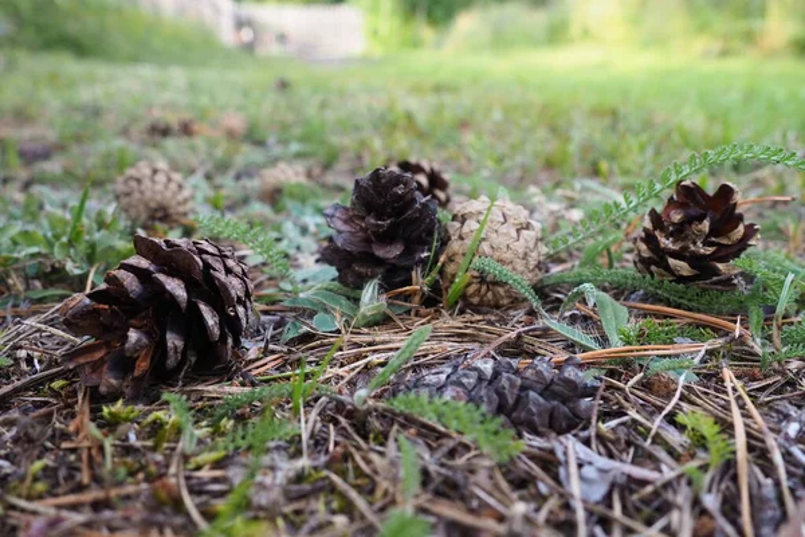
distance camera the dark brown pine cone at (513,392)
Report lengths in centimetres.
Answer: about 20.8 cm
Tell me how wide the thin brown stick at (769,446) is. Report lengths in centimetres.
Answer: about 0.2 cm
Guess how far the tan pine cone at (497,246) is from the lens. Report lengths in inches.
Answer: about 10.4 in
